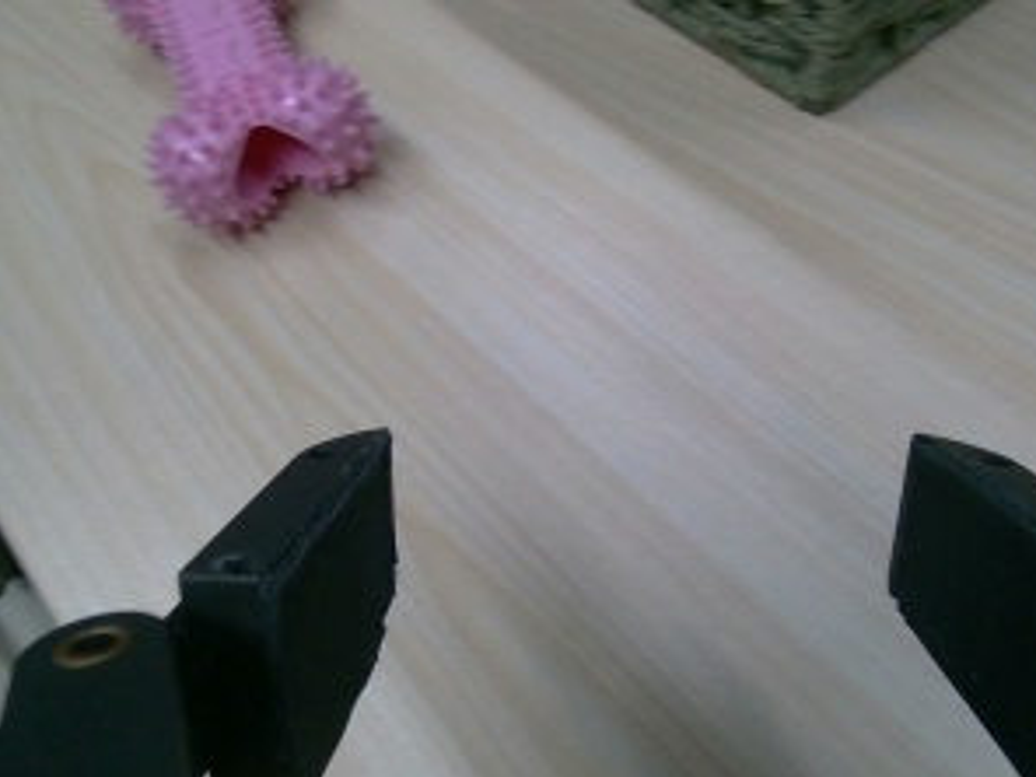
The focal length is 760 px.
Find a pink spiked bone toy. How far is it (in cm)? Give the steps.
Location: (267, 131)
Endpoints: (170, 116), (345, 70)
Span in pixels = sqrt((345 - 170)**2 + (116 - 70)**2) = 181 px
Real span ~ 4.6 cm
Depth = focal length * real span / span in pixels = 760 * 4.6 / 181 = 19.3 cm
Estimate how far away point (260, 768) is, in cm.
6.7
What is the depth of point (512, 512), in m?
0.163
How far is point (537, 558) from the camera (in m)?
0.158
